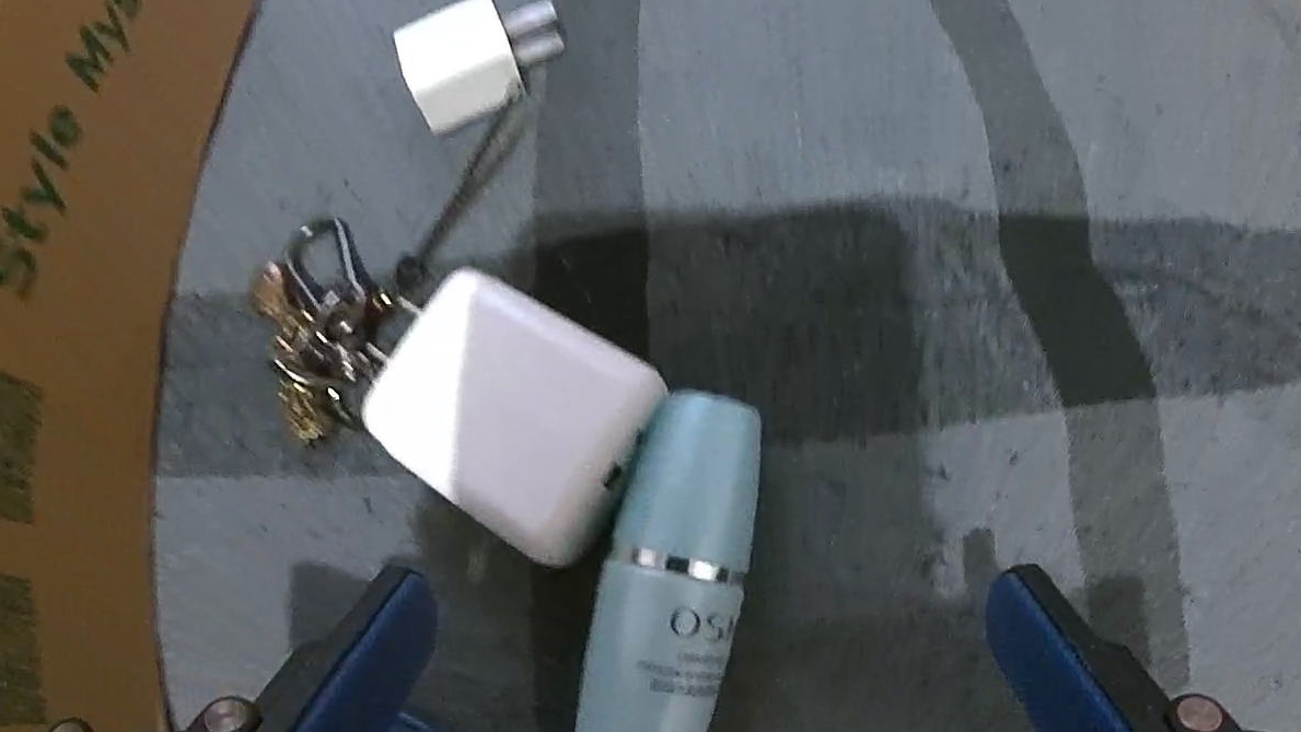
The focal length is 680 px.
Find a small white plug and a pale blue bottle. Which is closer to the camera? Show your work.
Small white plug: pixel (461, 79), depth ≈ 15.2 cm
Pale blue bottle: pixel (668, 615), depth ≈ 11.0 cm
Depths: 11.0 < 15.2
Answer: pale blue bottle
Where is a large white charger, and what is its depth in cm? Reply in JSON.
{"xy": [508, 416], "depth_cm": 11.9}
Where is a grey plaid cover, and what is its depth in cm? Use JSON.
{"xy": [1056, 111], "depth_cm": 16.2}
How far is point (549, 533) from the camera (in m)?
0.115
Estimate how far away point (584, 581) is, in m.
0.129
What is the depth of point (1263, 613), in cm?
11.6
